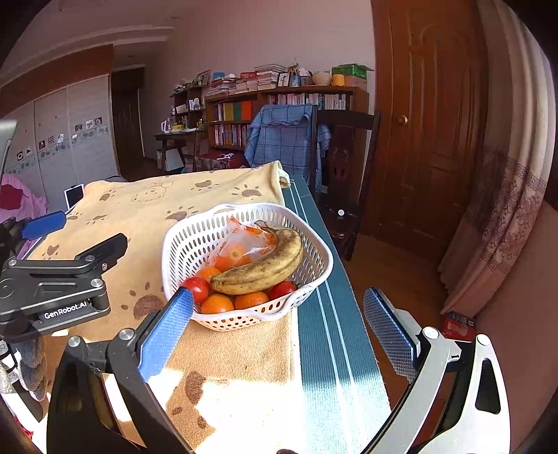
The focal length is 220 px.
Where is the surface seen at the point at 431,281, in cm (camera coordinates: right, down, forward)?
(103.2, 34.6, 112.3)

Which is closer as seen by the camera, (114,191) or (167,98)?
(114,191)

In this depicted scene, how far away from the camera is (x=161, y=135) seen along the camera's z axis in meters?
2.40

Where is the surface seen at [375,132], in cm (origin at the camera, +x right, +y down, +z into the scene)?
(52.1, -50.7, 96.2)

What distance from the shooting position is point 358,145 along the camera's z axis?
1.26 m

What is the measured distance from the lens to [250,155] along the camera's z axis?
152.8 cm

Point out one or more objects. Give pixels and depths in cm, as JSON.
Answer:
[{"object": "dark wooden chair", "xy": [344, 168], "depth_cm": 119.5}, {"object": "teal striped tablecloth", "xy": [331, 349], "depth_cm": 19.5}, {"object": "door", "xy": [429, 140], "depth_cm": 103.4}, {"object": "white perforated basket", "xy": [181, 251], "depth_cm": 25.5}, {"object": "spotted banana", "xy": [260, 271], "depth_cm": 19.9}]

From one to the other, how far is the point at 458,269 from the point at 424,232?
1.434 feet

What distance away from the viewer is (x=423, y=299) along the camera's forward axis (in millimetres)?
1013

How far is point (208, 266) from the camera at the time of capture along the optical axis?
240mm

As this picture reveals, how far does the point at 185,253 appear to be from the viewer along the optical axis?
263mm

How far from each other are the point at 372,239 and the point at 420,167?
26.24 inches

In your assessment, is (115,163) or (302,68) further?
(115,163)

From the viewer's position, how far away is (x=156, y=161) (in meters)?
3.91

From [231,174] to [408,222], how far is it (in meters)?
1.33

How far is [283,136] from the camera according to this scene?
133.3 centimetres

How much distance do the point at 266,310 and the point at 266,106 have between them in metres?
1.52

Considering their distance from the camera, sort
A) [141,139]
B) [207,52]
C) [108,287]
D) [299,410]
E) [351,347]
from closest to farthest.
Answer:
[299,410]
[351,347]
[108,287]
[207,52]
[141,139]
